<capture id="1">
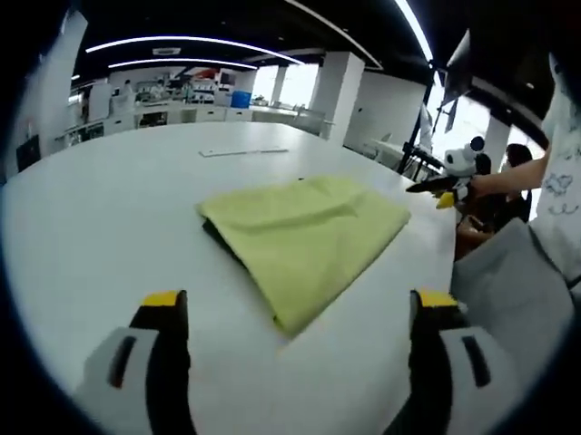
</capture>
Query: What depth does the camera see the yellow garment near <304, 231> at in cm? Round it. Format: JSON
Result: {"answer_cm": 27}
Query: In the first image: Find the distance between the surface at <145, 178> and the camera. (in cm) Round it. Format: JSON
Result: {"answer_cm": 29}
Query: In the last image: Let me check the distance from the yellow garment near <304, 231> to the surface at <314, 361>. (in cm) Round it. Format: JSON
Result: {"answer_cm": 17}
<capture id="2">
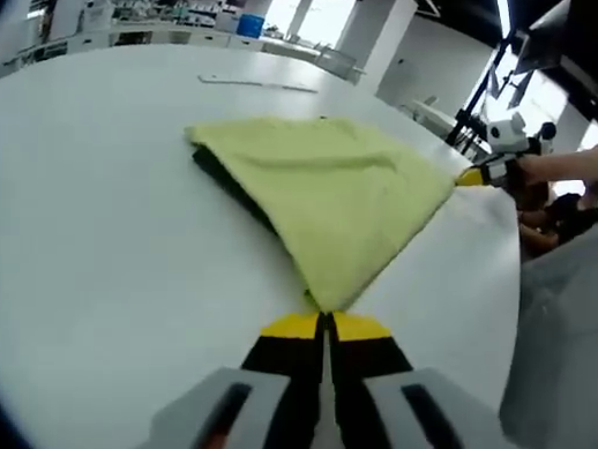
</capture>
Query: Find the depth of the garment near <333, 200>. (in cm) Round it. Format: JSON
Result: {"answer_cm": 20}
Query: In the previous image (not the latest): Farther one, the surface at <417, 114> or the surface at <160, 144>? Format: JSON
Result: {"answer": "surface at <417, 114>"}
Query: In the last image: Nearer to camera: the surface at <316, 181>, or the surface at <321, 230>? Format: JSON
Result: {"answer": "surface at <321, 230>"}
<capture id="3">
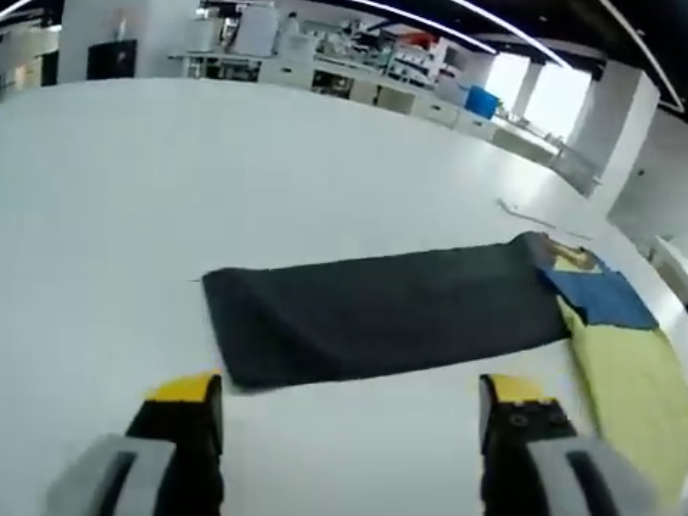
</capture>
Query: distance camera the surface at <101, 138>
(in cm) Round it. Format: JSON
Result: {"answer_cm": 33}
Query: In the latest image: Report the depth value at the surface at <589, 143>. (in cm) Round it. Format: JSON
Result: {"answer_cm": 312}
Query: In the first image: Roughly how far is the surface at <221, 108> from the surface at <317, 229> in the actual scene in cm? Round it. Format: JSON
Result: {"answer_cm": 242}
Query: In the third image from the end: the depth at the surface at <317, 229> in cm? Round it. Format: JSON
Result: {"answer_cm": 28}
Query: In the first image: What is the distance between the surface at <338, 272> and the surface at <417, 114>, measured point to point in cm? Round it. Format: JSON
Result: {"answer_cm": 521}
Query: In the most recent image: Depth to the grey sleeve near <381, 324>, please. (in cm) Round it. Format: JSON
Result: {"answer_cm": 20}
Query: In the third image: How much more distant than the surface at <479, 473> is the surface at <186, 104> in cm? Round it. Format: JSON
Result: {"answer_cm": 39}
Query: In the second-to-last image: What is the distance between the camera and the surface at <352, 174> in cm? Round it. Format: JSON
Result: {"answer_cm": 25}
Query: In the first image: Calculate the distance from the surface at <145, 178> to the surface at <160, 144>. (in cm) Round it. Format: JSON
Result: {"answer_cm": 28}
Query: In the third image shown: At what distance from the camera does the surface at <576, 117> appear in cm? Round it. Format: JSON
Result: {"answer_cm": 361}
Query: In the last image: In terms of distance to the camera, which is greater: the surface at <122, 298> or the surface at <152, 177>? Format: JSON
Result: {"answer": "surface at <152, 177>"}
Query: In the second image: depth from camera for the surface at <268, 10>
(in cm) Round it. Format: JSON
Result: {"answer_cm": 468}
